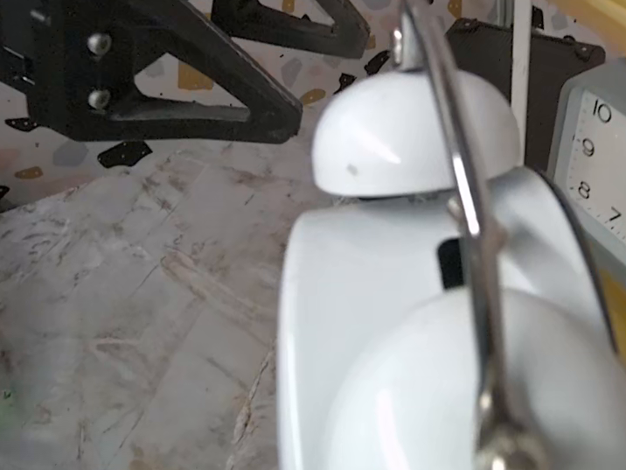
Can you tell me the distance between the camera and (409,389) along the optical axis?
0.216ft

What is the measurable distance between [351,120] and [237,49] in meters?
0.126

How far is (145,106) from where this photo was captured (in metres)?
0.232

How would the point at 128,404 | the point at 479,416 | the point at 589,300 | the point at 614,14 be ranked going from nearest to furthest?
the point at 479,416 → the point at 589,300 → the point at 614,14 → the point at 128,404

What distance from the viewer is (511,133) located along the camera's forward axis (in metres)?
0.096

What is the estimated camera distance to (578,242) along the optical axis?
0.284 ft

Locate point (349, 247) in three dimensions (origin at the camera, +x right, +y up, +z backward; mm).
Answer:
(6, -2, -94)

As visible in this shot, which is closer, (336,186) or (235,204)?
(336,186)

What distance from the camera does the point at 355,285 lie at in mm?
90

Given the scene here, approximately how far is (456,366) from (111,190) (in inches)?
28.38

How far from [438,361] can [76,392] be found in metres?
0.554

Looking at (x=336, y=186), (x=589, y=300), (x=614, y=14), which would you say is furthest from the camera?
(x=614, y=14)

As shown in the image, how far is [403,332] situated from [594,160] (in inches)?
11.98

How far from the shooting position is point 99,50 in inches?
8.40

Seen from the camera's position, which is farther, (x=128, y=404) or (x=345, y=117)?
(x=128, y=404)

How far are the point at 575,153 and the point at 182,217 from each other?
0.461 meters

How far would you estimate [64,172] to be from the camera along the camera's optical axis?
0.825 meters

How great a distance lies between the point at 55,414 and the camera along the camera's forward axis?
56.3 cm

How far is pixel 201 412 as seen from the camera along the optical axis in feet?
1.742

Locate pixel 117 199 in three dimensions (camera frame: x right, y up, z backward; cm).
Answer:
(-20.2, 3.9, -73.2)

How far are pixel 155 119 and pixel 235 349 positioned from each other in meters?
0.359

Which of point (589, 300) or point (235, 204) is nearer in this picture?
point (589, 300)

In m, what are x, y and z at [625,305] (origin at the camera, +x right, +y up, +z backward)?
(0.184, -0.040, -0.317)
